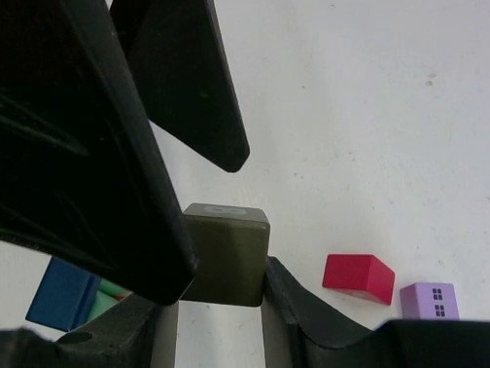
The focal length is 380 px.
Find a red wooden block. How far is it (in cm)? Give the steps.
Pixel: (358, 276)
Edges: (325, 265), (393, 283)
Size in pixels = sqrt((393 - 325)^2 + (283 - 265)^2) = 70 px
Actual size: about 5.6 cm
Distance from the camera = focal length * actual size / size in pixels = 380 * 5.6 / 70 = 30.4 cm
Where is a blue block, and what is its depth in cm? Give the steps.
Pixel: (64, 298)
Edges: (38, 287), (90, 309)
Size in pixels = sqrt((90 - 38)^2 + (309 - 287)^2) = 56 px
Actual size: about 3.2 cm
Distance from the camera = focal length * actual size / size in pixels = 380 * 3.2 / 56 = 21.7 cm
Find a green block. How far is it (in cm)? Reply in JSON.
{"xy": [230, 235], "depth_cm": 12.1}
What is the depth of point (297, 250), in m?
0.33
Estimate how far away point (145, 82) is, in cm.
15.4
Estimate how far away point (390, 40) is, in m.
0.42
